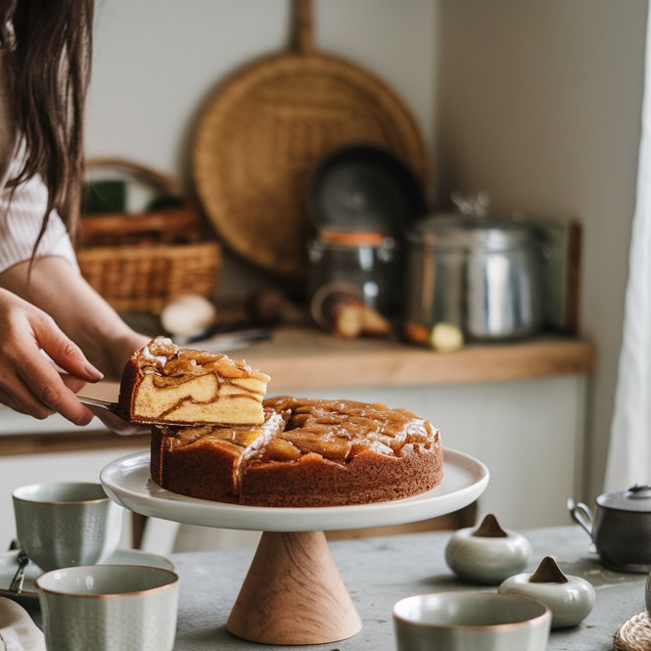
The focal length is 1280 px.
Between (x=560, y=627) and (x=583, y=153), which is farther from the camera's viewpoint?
(x=583, y=153)

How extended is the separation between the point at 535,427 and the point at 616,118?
621 mm

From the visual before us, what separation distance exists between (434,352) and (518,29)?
0.77 m

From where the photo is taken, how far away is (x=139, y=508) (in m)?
1.07

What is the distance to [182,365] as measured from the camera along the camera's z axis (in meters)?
1.19

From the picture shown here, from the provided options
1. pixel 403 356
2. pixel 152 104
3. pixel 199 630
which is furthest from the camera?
pixel 152 104

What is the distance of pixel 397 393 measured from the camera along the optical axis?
252cm

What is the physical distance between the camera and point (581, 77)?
2.58 metres

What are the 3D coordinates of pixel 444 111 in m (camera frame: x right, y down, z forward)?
(0.29, -0.52, 3.14)

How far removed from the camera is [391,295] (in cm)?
289

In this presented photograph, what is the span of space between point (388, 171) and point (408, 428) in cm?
189

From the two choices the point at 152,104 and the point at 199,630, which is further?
the point at 152,104

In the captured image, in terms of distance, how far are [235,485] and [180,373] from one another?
0.45 ft

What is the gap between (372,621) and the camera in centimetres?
117

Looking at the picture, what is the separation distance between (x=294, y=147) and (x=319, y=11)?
0.33 meters

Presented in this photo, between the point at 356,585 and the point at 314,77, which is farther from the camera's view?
the point at 314,77

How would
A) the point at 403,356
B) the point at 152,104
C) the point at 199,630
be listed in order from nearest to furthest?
1. the point at 199,630
2. the point at 403,356
3. the point at 152,104

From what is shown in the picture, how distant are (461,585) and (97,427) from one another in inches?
45.7

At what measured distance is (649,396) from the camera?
2.27m

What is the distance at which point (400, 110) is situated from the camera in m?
3.07

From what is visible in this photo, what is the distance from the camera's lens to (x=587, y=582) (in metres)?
1.20

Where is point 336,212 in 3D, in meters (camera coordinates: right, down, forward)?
(0.02, -0.26, 2.96)

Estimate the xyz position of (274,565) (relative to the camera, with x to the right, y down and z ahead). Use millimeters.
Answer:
(-45, 211, 1123)
